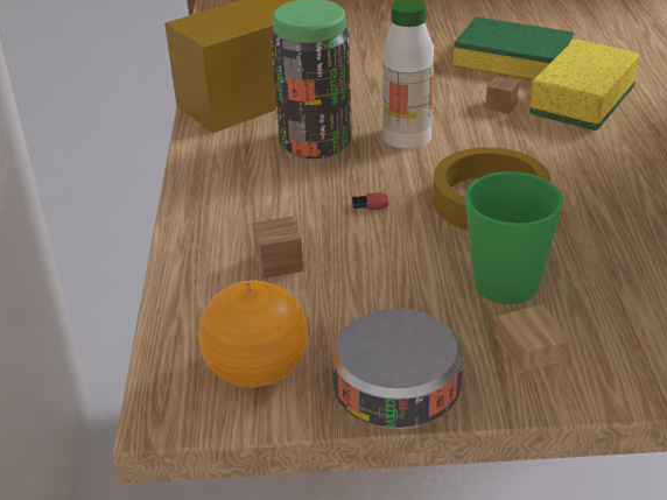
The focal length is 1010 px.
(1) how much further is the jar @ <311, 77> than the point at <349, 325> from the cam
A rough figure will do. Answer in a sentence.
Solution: Along the depth axis, the jar @ <311, 77> lies beyond the point at <349, 325> by 19cm.
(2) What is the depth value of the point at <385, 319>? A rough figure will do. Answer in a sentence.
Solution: Looking through the camera, the point at <385, 319> is about 67cm away.
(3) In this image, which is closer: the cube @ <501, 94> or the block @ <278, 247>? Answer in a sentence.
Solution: Weighing the cube @ <501, 94> against the block @ <278, 247> for camera distance, the nearer is the block.
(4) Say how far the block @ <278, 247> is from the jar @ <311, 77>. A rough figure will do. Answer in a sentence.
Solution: As the crow flies, the block @ <278, 247> to the jar @ <311, 77> is 18cm.
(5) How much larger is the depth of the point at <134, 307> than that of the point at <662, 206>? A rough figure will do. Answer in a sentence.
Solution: The depth of the point at <134, 307> exceeds that of the point at <662, 206> by 99cm.
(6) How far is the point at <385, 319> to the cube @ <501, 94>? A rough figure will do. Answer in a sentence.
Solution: The direct distance between the point at <385, 319> and the cube @ <501, 94> works out to 37cm.
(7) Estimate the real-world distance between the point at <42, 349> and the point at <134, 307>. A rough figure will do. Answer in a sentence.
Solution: The direct distance between the point at <42, 349> and the point at <134, 307> works out to 45cm.
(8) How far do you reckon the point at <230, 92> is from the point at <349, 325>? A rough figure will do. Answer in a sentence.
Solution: The actual distance between the point at <230, 92> and the point at <349, 325> is close to 35cm.
